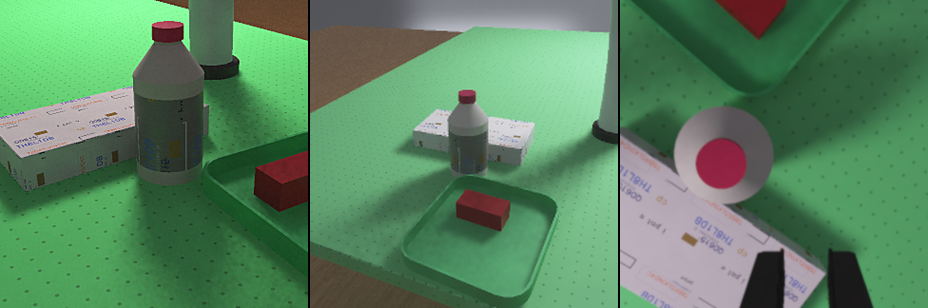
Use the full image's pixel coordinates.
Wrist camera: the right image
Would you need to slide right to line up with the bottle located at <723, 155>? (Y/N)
N
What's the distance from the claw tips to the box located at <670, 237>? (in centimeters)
29.7
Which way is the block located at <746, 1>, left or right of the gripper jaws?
left
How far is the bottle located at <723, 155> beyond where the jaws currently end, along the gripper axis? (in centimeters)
14.5
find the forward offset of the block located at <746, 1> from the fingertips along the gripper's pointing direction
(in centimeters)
30.3
